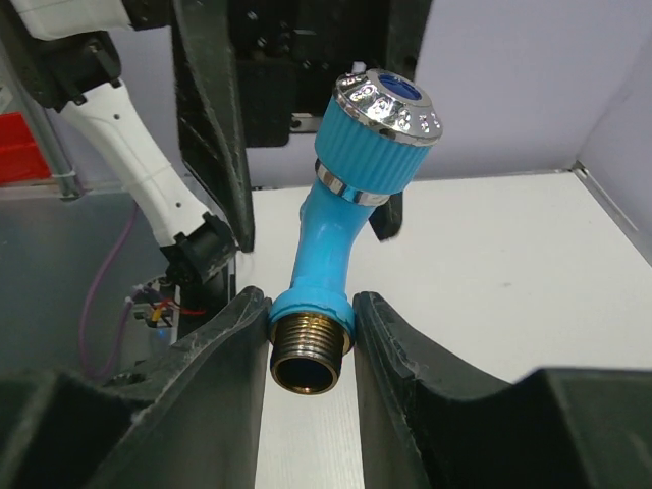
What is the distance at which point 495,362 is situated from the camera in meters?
0.615

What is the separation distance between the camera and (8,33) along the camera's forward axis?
1.336 feet

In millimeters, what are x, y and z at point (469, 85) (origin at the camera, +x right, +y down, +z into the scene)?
(258, -288, 792)

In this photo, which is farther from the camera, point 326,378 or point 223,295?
point 223,295

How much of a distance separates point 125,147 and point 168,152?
1.060 ft

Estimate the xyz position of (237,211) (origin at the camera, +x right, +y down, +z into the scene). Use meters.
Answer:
(-0.037, -0.014, 0.183)

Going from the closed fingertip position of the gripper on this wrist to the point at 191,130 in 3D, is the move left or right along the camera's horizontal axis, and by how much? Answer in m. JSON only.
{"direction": "left", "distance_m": 0.059}

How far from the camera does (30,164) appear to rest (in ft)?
2.582

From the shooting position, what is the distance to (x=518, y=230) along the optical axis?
79.6cm

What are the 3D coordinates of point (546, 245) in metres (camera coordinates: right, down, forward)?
(0.388, 0.001, 0.776)

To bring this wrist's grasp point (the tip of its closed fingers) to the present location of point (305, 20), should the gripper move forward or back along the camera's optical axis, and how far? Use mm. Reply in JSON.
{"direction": "forward", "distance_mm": 55}

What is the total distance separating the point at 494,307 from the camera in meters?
0.679

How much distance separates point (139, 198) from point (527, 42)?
0.675 meters

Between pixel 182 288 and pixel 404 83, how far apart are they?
54.2 centimetres

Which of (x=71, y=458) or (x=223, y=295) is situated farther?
(x=223, y=295)

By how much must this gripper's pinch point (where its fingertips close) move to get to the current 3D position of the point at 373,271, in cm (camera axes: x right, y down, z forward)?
(8.1, 2.6, 56.5)

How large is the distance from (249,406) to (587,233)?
0.858m

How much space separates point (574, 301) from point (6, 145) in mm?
1052

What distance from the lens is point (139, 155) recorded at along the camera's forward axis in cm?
49.7

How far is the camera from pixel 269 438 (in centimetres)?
52.8

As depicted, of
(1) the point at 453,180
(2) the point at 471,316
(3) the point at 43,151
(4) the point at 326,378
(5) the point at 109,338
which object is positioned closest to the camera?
(4) the point at 326,378

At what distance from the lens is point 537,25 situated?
727 millimetres

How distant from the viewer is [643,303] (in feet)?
2.295

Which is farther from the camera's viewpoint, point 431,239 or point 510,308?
point 431,239

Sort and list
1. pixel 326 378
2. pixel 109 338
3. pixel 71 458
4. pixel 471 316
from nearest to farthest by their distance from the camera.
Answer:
pixel 71 458 < pixel 326 378 < pixel 109 338 < pixel 471 316

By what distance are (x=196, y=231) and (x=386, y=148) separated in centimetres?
44.9

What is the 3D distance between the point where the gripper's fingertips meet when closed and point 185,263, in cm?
43.2
